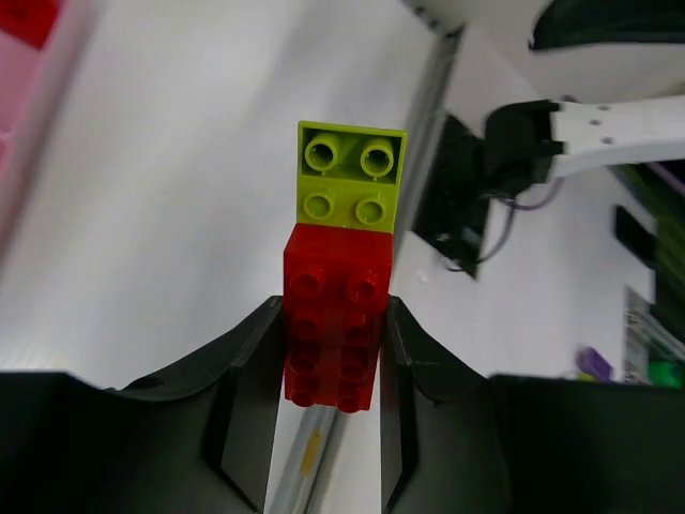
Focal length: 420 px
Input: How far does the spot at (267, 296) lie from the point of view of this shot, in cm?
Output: 38.5 centimeters
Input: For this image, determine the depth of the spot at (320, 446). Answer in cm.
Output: 38.7 centimeters
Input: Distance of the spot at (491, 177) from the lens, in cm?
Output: 45.0 centimeters
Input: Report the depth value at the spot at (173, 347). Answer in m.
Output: 0.333 meters
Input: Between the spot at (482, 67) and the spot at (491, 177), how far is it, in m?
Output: 0.283 meters
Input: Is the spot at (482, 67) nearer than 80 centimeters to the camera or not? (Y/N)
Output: Y
